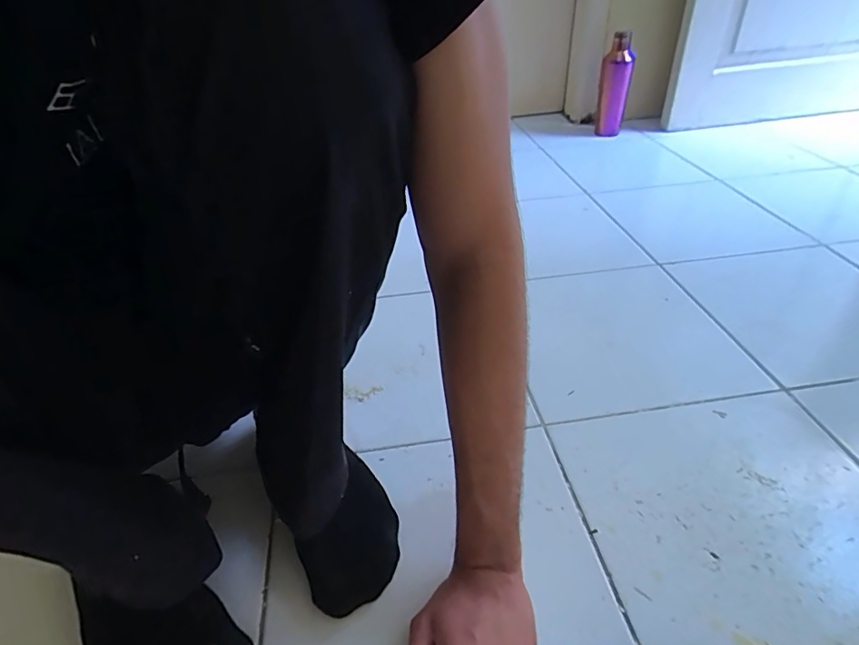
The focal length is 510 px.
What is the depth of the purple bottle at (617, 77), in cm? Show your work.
Endpoints: (624, 30), (604, 136)
Physical span ≈ 28.6 cm
Apparent span = √((624 − 604)² + (136 − 30)²) = 108 px
Depth = focal length × physical span / apparent span = 510 × 28.6 / 108 = 135.1 cm
